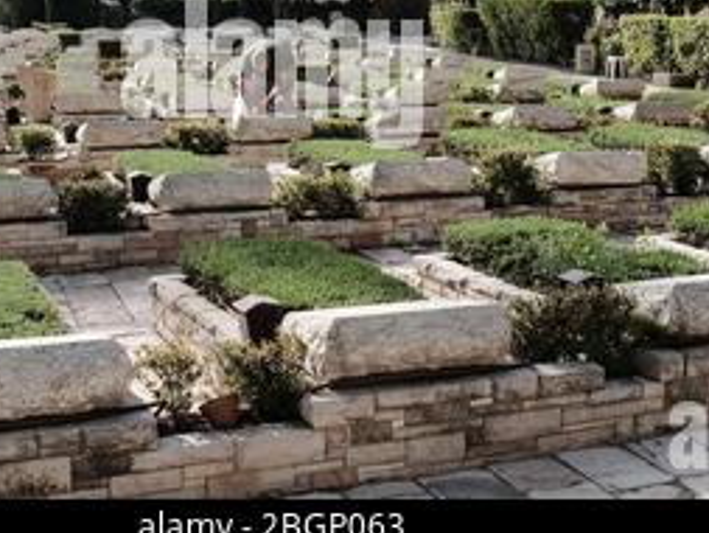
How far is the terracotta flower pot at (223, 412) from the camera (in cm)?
522.3
